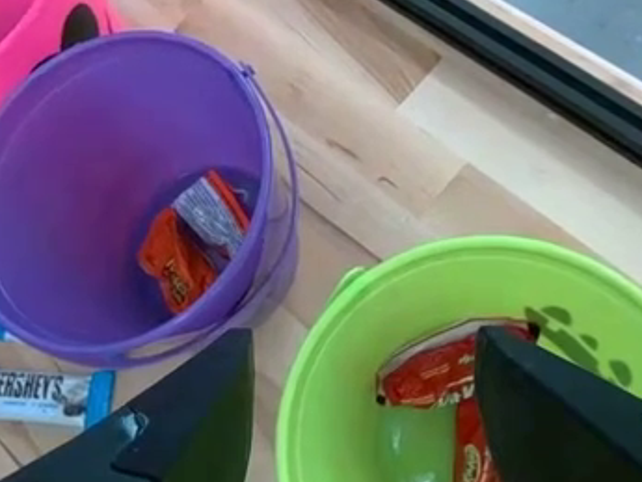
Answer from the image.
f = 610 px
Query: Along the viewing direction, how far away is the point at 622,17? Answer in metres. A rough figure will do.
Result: 1.24
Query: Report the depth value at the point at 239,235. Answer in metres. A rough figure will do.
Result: 0.34
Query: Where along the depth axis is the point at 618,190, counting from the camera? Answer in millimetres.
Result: 323
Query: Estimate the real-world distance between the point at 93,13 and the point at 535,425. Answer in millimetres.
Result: 343
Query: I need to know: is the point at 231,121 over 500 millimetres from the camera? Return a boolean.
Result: False
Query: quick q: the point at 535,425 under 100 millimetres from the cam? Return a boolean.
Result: True
